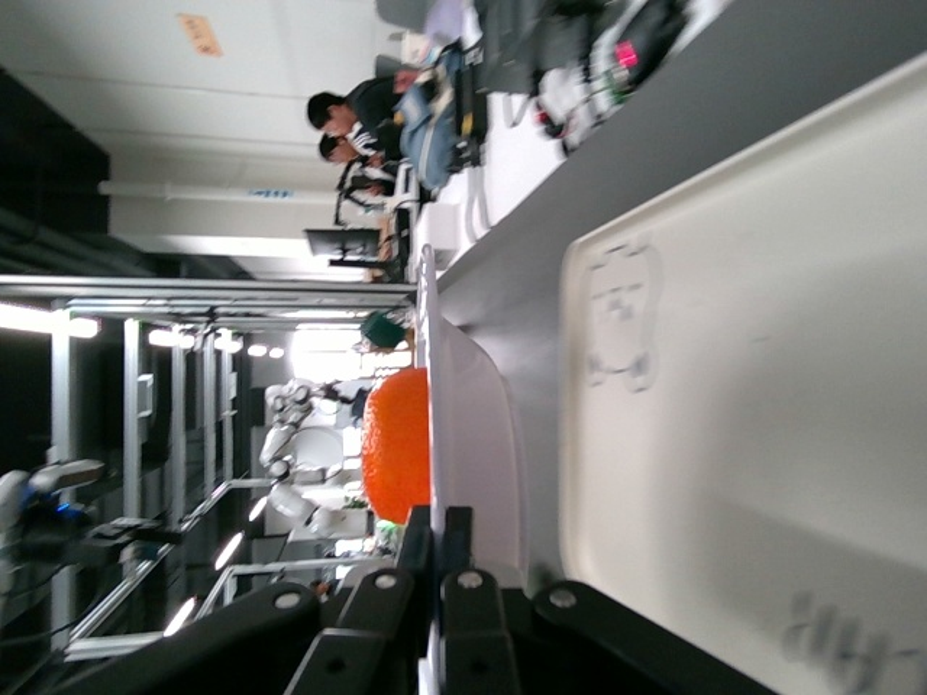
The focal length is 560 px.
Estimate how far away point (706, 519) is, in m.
0.284
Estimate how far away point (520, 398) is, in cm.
62.5
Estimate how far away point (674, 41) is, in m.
0.336
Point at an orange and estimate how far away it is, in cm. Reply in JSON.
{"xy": [394, 449], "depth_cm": 20.9}
